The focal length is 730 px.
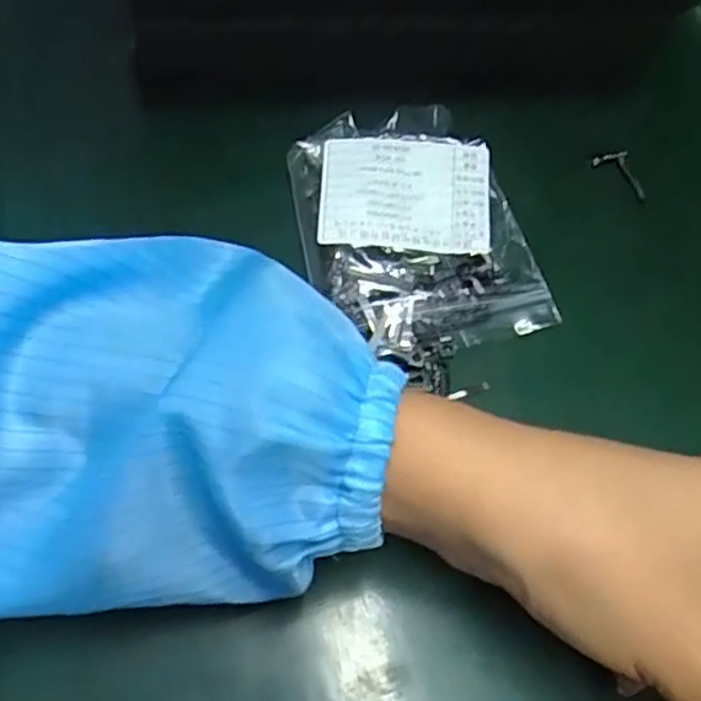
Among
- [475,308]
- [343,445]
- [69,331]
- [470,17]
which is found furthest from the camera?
[470,17]

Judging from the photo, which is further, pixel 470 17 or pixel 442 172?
pixel 470 17

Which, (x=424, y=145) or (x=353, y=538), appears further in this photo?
(x=424, y=145)

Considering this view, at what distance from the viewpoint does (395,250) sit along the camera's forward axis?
29.4cm

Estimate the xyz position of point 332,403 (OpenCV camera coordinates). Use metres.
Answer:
(-0.005, 0.014, 0.188)

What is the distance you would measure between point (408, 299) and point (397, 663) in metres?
0.131

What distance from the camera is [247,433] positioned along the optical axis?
0.181 meters

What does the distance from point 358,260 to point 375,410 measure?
112mm

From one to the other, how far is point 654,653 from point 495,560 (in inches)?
1.75

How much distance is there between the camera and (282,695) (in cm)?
22.6

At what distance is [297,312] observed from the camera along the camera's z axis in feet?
0.686

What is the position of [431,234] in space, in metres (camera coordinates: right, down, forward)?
(0.033, -0.047, 0.296)

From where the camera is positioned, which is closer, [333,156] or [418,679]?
[418,679]

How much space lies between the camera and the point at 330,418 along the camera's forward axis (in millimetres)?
186

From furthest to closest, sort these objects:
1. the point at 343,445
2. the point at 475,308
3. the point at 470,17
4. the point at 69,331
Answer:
the point at 470,17 > the point at 475,308 > the point at 69,331 > the point at 343,445

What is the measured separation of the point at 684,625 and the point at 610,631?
18 mm

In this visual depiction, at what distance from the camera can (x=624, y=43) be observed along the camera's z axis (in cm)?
38.3

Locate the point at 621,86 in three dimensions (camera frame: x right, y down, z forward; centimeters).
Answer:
(15.3, -14.9, 40.9)

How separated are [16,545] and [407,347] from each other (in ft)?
0.491

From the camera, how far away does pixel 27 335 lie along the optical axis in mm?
206

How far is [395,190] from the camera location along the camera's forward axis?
0.989ft

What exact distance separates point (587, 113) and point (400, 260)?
197mm

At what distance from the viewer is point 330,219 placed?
294 mm
